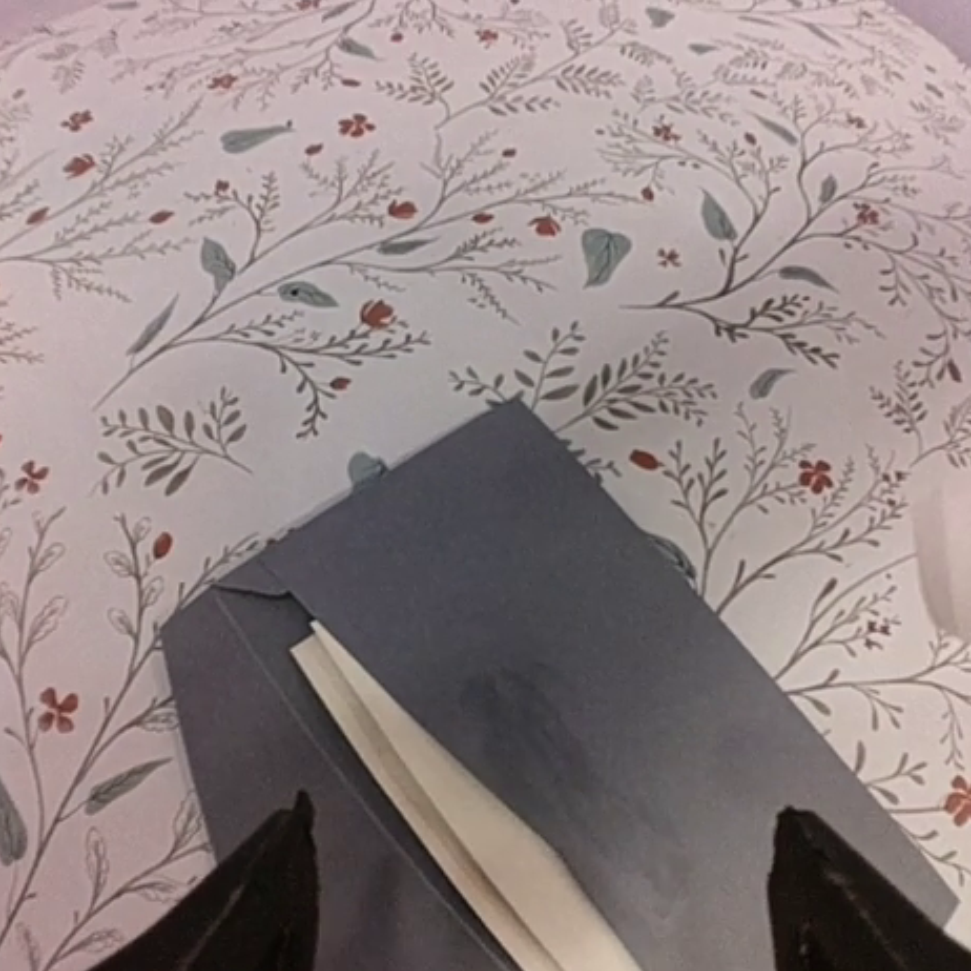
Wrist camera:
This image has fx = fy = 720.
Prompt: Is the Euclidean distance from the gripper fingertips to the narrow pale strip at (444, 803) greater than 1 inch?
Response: yep

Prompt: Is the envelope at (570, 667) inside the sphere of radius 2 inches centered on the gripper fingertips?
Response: nope

